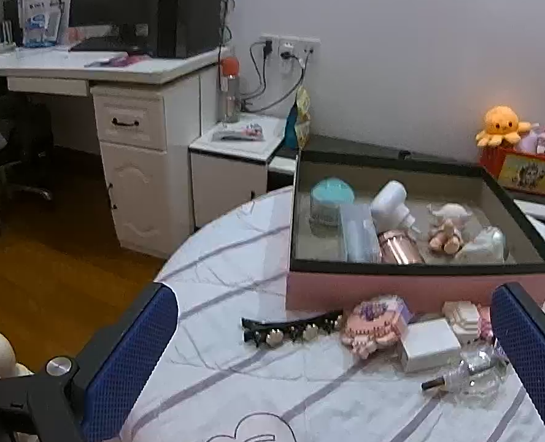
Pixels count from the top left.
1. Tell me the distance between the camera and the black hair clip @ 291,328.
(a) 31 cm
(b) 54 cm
(a) 31 cm
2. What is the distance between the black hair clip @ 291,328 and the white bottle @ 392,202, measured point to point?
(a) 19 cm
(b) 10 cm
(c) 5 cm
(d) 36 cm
(a) 19 cm
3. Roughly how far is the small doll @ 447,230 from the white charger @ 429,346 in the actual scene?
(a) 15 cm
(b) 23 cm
(a) 15 cm
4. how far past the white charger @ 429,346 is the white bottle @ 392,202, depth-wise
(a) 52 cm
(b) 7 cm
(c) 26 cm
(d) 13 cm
(d) 13 cm
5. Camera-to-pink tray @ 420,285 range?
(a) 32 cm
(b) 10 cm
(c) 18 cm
(a) 32 cm
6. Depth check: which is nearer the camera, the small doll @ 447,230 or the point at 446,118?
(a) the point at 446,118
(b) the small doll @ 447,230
(b) the small doll @ 447,230
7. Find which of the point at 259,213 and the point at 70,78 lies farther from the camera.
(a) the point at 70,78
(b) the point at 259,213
(a) the point at 70,78
